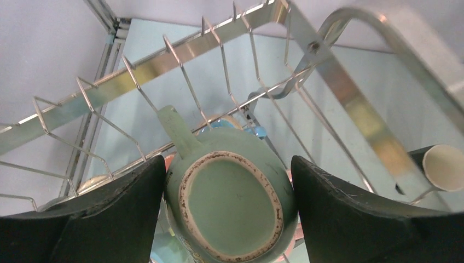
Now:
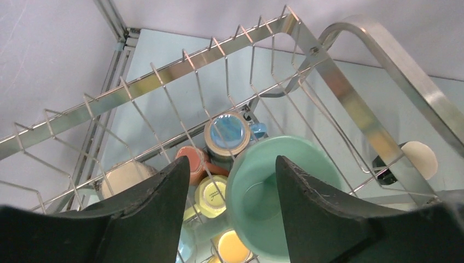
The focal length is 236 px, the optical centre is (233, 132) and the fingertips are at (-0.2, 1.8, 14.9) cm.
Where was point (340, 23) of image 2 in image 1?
[348, 9]
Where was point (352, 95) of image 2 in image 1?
[358, 98]
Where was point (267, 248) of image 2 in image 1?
out of view
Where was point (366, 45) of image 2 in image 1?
[385, 40]
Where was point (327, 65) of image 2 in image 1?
[330, 65]
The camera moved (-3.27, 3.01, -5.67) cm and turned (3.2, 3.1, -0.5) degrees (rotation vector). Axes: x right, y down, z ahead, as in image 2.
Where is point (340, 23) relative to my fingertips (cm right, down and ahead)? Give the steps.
Match in image 1: (348, 9)
Lens distortion: small
Corrected for the turn = (348, 9) rotated by (-3.2, -3.1, 0.5) degrees = (331, 29)
Parallax in x = 331 - 340 = -9 px, too small to triangulate
Depth by eye: about 21.4 cm
Right of the camera = (x - centre x) * depth / focal length = (340 - 233) * 21.4 / 236 = 9.7 cm
Down from the camera = (y - centre y) * depth / focal length = (23 - 132) * 21.4 / 236 = -9.9 cm
Offset = (right, down, depth) - fingertips = (9.7, -9.9, 21.4) - (-0.2, 1.8, 14.9) = (9.9, -11.7, 6.5) cm
If I closed now, would that point be between the fingertips? no
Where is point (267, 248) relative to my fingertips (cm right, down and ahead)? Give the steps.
Match in image 1: out of view, so can't triangulate
Depth by eye: about 18.0 cm
Right of the camera = (x - centre x) * depth / focal length = (267 - 233) * 18.0 / 236 = 2.6 cm
Down from the camera = (y - centre y) * depth / focal length = (248 - 132) * 18.0 / 236 = 8.8 cm
Offset = (right, down, depth) - fingertips = (2.6, 8.8, 18.0) - (-0.2, 1.8, 14.9) = (2.8, 7.0, 3.1) cm
If I closed now, would that point be between the fingertips? no
